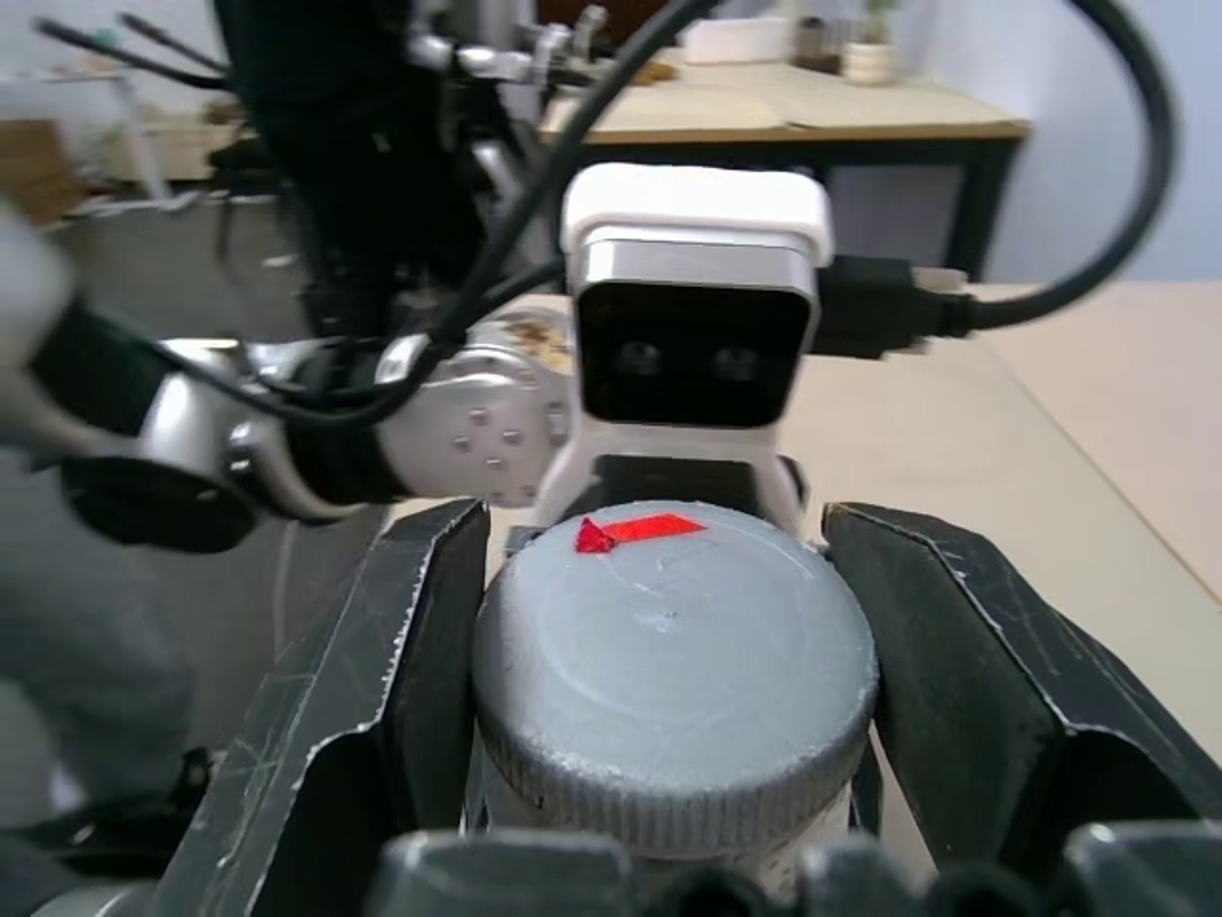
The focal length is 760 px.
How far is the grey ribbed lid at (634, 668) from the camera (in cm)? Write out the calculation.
Physical span ≈ 4.3 cm
Edge pixels: (478, 625), (863, 732)
Span in the image = sqrt((863 - 478)^2 + (732 - 625)^2) = 400 px
Depth = focal length * physical span / span in the image = 760 * 4.3 / 400 = 8.2 cm
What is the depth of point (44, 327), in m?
0.22
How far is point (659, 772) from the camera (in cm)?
7.0
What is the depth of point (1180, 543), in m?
0.38
